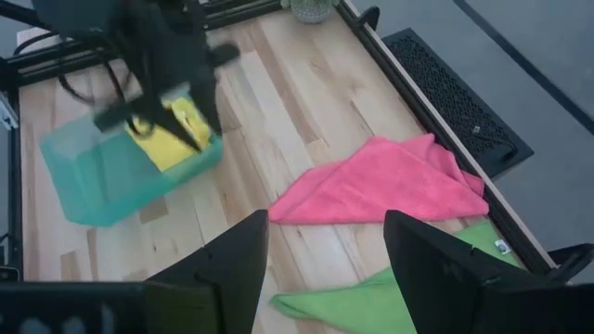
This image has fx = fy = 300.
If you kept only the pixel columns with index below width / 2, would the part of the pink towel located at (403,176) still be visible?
no
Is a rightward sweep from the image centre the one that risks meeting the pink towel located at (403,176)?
yes
